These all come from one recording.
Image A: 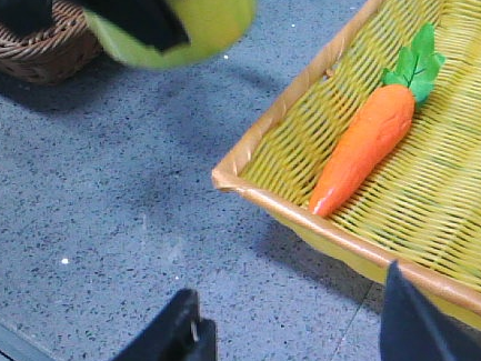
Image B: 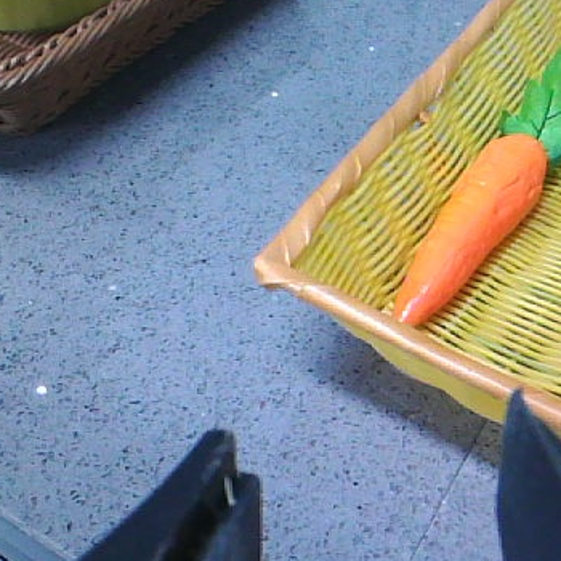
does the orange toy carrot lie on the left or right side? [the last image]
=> right
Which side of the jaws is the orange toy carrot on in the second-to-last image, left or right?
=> right
